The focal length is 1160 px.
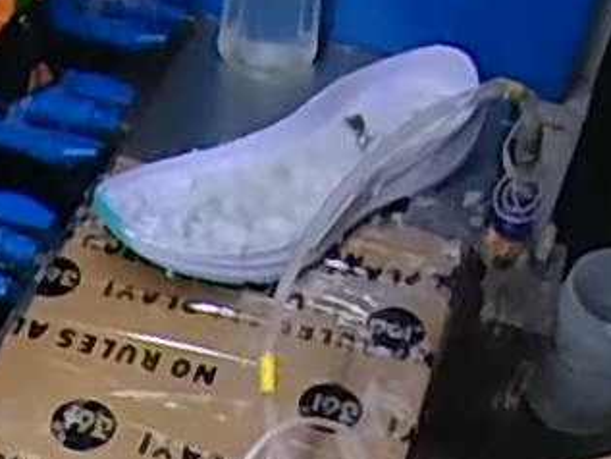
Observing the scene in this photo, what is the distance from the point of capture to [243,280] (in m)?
0.683

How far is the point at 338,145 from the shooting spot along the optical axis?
0.761 m

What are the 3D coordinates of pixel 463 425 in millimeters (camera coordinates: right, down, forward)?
(118, 146, 865)

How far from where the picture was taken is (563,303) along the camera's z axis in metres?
0.805

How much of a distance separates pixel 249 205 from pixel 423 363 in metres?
0.146

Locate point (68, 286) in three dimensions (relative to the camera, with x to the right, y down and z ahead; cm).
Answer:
(-14.2, 3.4, 68.8)

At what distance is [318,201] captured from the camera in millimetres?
731

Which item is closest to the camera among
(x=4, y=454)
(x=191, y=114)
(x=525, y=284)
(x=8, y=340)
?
(x=4, y=454)

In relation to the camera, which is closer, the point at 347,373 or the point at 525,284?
the point at 347,373

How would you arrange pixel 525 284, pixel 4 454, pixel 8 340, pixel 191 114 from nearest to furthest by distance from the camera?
pixel 4 454
pixel 8 340
pixel 525 284
pixel 191 114

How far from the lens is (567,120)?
90.9 cm

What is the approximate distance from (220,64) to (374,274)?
0.807 feet

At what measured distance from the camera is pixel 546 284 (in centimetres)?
82.0

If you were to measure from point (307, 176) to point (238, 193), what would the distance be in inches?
1.85

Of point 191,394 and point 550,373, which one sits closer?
point 191,394

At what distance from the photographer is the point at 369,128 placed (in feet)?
2.568

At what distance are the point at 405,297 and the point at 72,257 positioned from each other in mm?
205

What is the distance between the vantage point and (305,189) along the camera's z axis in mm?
732

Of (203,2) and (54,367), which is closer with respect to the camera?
(54,367)

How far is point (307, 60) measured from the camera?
2.911 feet

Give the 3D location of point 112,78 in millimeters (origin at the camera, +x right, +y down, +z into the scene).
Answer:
(-151, -118, 909)

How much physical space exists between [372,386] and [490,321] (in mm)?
163

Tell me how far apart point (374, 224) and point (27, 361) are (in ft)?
0.790
